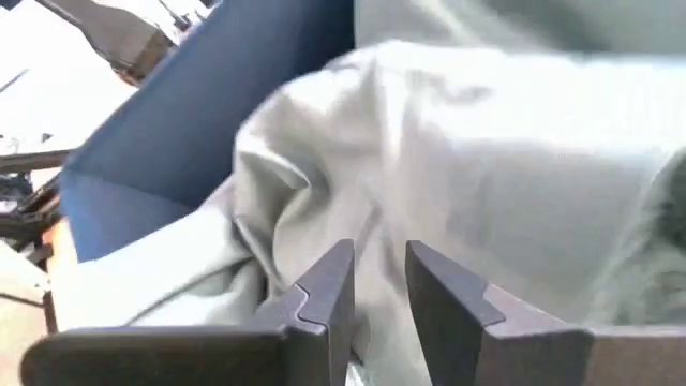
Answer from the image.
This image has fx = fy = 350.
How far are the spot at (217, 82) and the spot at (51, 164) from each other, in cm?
They're about 41.9 centimetres apart.
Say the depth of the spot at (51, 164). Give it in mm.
About 516 millimetres from the camera.
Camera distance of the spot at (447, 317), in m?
Estimated at 0.072 metres.
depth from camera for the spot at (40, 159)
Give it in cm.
About 50.7 centimetres.
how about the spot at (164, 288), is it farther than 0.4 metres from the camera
No.
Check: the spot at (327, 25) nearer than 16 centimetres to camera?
No.
